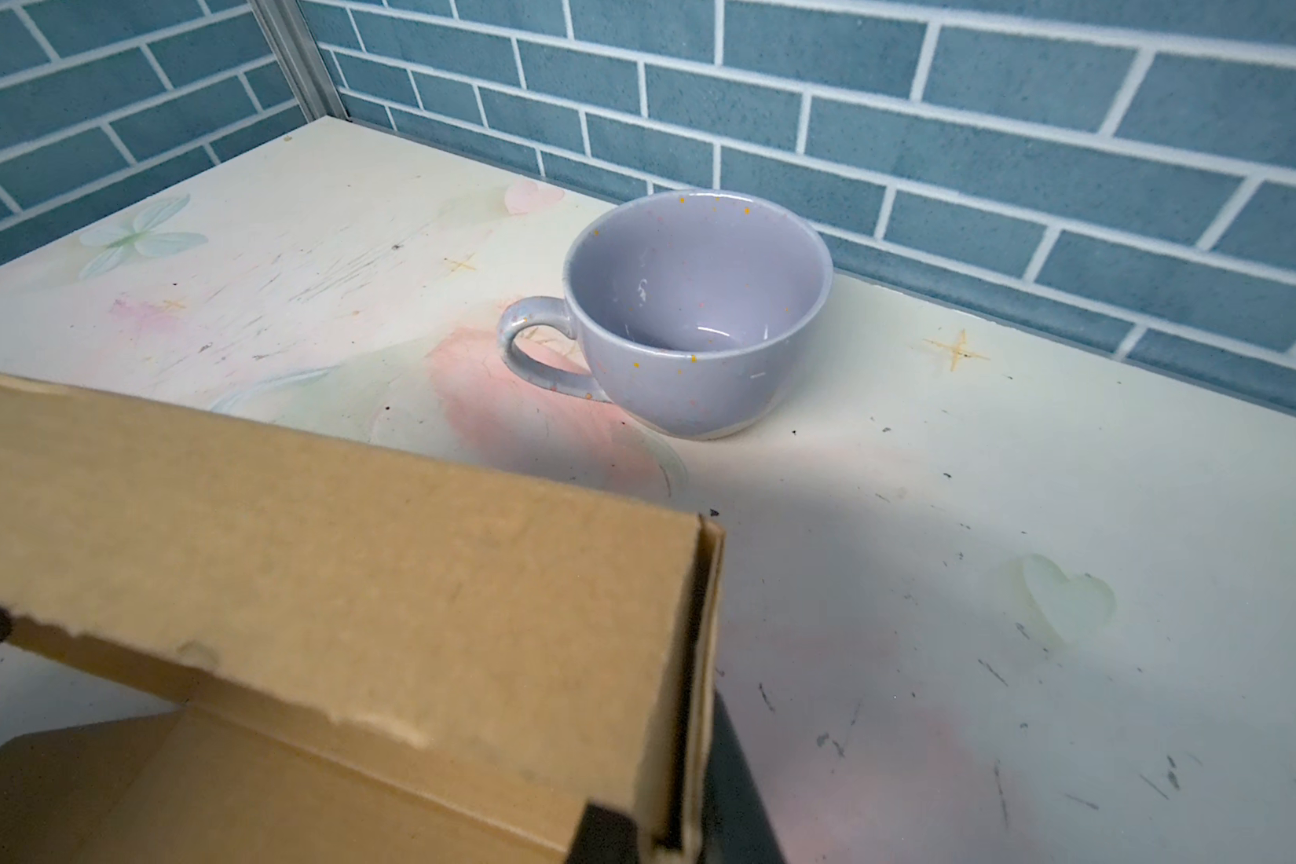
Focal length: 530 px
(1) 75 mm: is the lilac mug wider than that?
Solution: Yes.
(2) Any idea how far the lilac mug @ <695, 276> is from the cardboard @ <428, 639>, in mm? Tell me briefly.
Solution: 248 mm or so.
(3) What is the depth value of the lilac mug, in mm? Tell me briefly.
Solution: Estimated at 295 mm.
